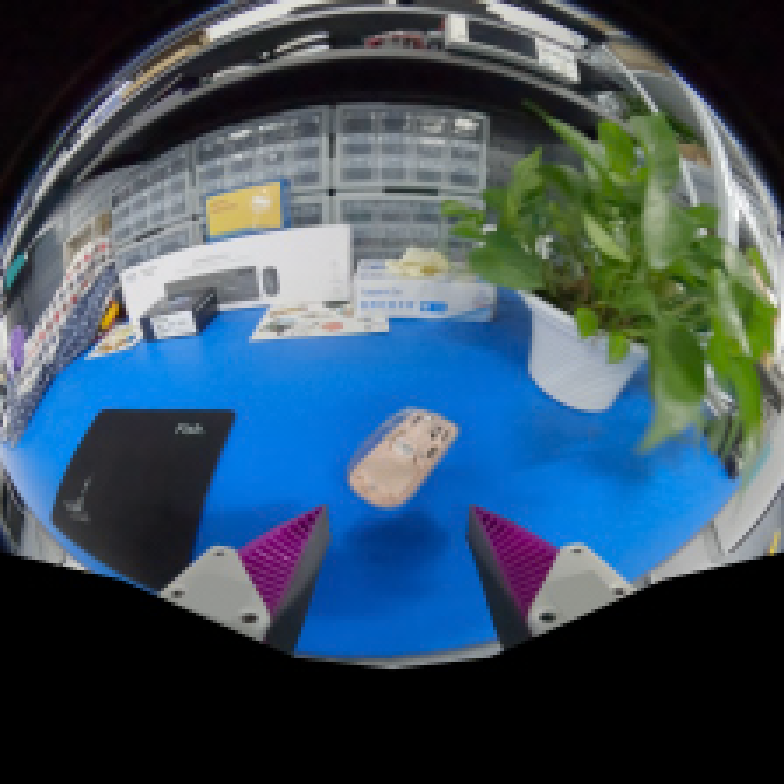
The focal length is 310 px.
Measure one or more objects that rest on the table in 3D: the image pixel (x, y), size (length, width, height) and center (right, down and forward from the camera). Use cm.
1. beige computer mouse: [407, 446]; [10.3, 6.2, 1.8]; [0.7, 5.1, 25.5] cm

